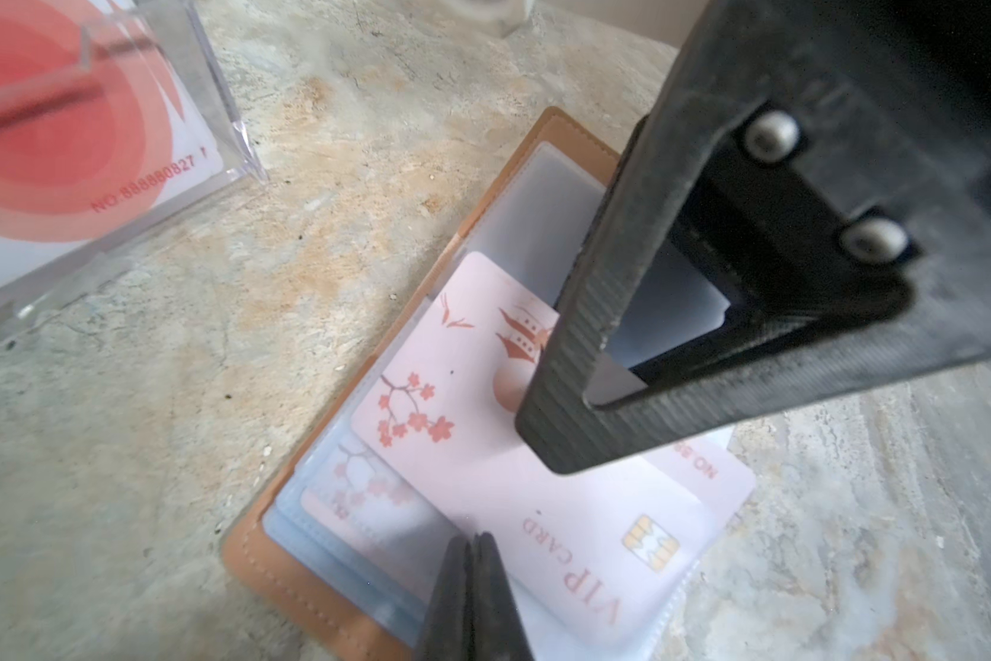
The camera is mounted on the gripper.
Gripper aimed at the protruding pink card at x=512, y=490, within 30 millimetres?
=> Yes
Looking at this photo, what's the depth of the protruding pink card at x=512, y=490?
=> 100 millimetres
